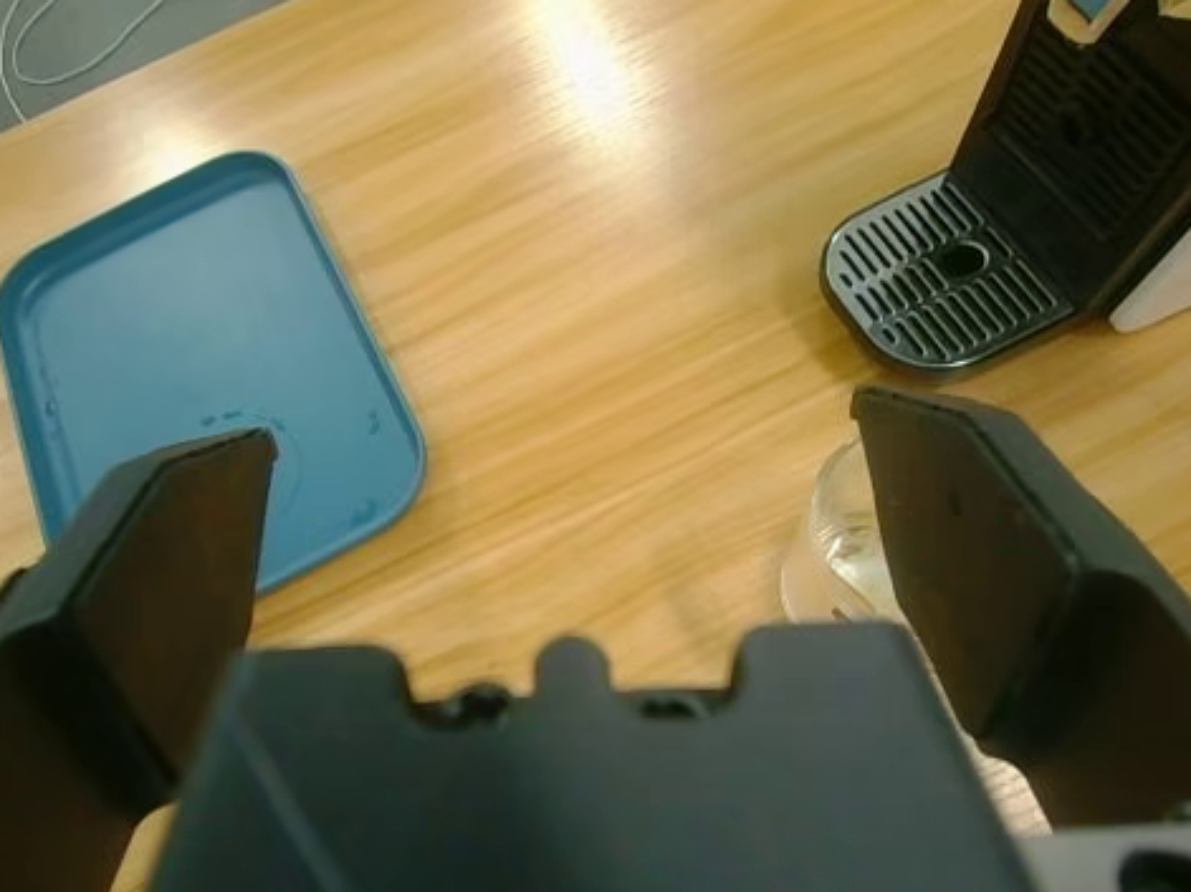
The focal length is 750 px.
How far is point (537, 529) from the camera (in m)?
0.319
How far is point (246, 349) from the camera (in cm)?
36.8
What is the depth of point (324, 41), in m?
0.440
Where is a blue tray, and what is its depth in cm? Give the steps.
Position in the image: (190, 314)
Edge pixels: (32, 479), (359, 315)
Apparent size = √((359 - 32)² + (479 - 315)²) = 366 px
Real size ≈ 17.0 cm
Distance from the camera = focal length × real size / apparent size = 750 × 17.0 / 366 = 34.8 cm
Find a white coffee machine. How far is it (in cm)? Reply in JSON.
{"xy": [1151, 155], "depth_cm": 23.5}
